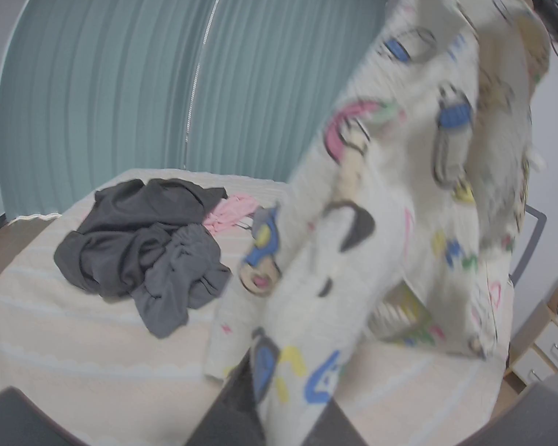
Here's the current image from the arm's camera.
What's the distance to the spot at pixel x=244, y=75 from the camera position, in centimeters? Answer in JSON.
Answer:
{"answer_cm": 120.7}
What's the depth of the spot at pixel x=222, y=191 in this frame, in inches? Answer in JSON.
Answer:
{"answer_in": 20.5}
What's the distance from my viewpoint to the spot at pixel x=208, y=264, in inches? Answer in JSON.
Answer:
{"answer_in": 10.2}
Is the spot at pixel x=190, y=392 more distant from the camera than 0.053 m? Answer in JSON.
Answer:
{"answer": true}
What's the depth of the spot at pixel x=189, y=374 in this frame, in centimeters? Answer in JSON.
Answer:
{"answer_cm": 14.5}
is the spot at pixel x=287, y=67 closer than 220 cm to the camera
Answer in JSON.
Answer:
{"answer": true}
